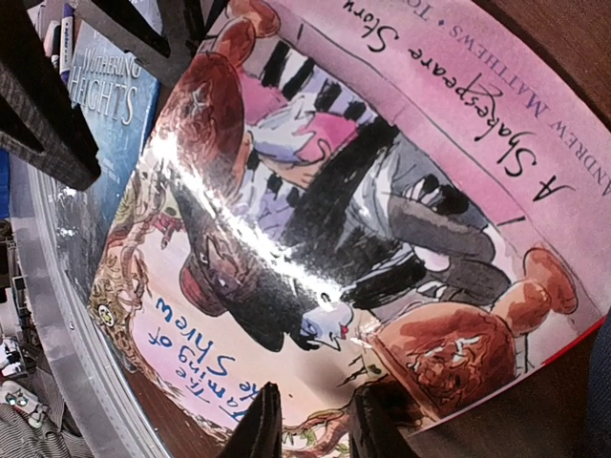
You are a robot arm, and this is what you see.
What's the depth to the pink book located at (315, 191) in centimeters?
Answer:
about 8.2 centimetres
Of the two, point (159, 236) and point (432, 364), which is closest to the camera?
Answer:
point (432, 364)
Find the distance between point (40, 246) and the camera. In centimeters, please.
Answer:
about 34.5 centimetres
